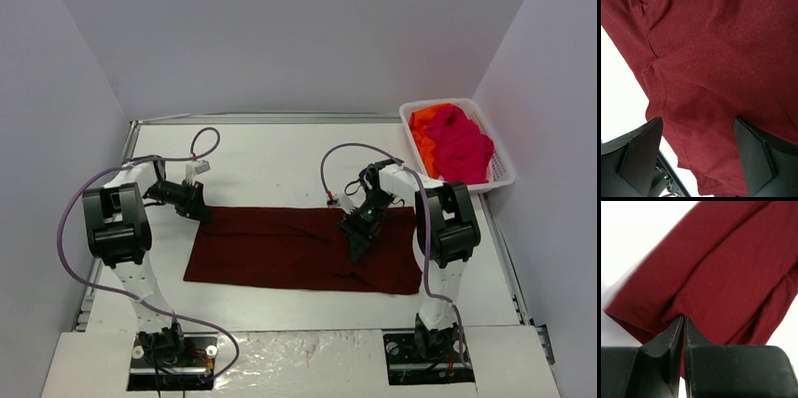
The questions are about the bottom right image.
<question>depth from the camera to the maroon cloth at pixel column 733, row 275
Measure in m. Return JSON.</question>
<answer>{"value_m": 0.200}</answer>
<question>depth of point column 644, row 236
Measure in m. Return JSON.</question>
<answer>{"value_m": 0.134}</answer>
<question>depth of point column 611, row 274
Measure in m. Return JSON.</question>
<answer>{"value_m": 0.123}</answer>
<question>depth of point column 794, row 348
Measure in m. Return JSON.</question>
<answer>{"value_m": 0.398}</answer>
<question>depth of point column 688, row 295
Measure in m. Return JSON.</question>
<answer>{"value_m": 0.164}</answer>
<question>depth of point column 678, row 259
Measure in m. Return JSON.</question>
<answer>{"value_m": 0.154}</answer>
